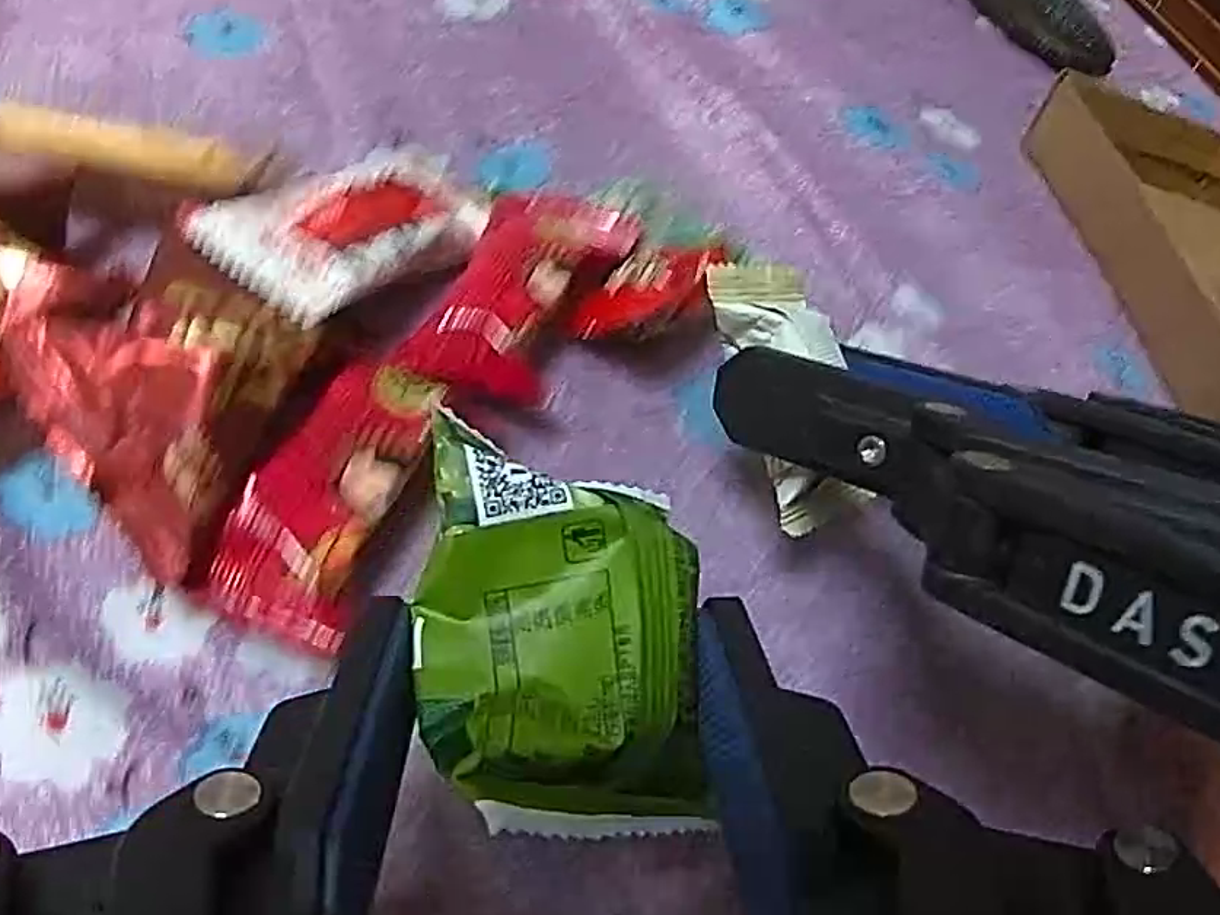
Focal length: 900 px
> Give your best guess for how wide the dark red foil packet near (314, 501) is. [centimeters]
2.3 centimeters
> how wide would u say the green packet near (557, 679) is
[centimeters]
3.6 centimeters
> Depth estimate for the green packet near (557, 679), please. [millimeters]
108 millimeters
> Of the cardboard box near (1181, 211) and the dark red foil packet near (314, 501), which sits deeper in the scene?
the cardboard box
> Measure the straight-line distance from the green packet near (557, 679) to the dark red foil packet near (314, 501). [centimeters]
5.9 centimeters
